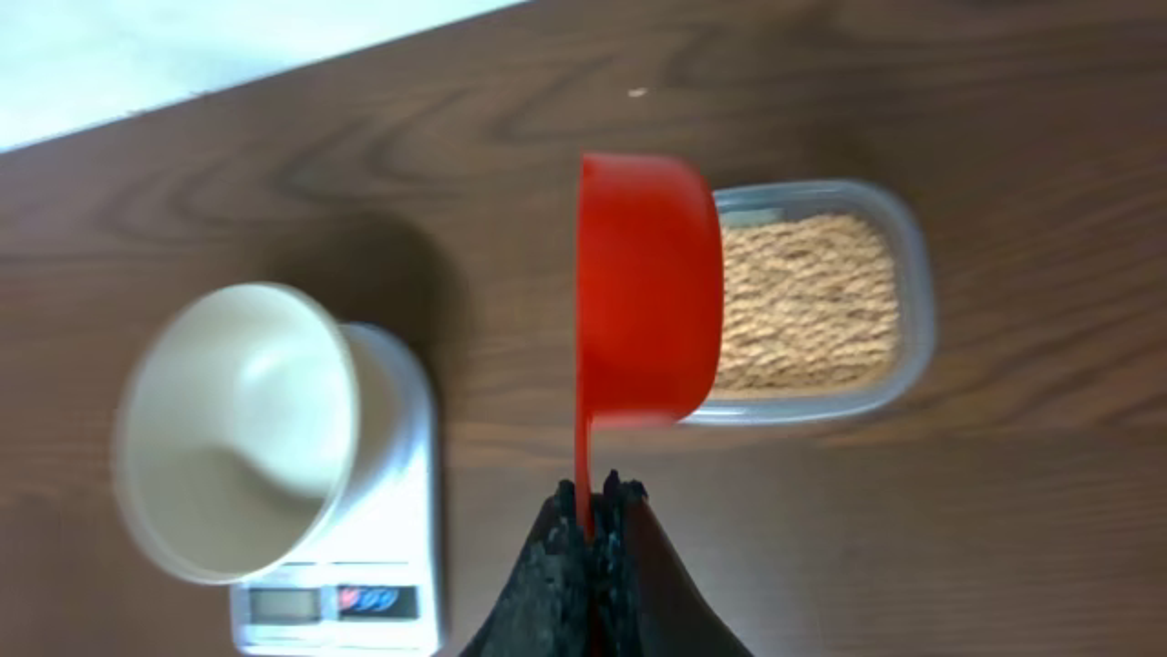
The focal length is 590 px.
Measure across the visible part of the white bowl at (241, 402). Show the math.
True span: about 16.6 cm
Edges: (237, 285), (237, 579)
Span in the image = 579 - 285 = 294 px
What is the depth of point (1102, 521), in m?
0.301
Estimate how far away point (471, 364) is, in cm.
41.3
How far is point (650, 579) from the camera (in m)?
0.067
